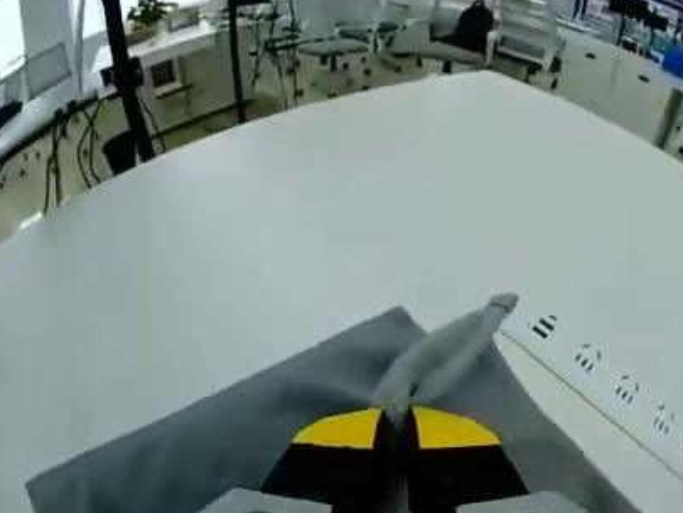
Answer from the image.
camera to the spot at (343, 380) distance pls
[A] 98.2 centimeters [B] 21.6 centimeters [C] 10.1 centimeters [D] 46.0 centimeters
B
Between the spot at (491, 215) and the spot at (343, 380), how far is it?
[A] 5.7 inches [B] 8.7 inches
B
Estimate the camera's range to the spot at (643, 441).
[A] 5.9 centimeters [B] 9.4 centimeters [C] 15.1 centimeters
C
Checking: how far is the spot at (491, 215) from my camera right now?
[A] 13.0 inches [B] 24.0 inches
A
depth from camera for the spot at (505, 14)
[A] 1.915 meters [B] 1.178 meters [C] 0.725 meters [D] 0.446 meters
A
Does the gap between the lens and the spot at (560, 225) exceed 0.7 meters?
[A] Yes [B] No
B
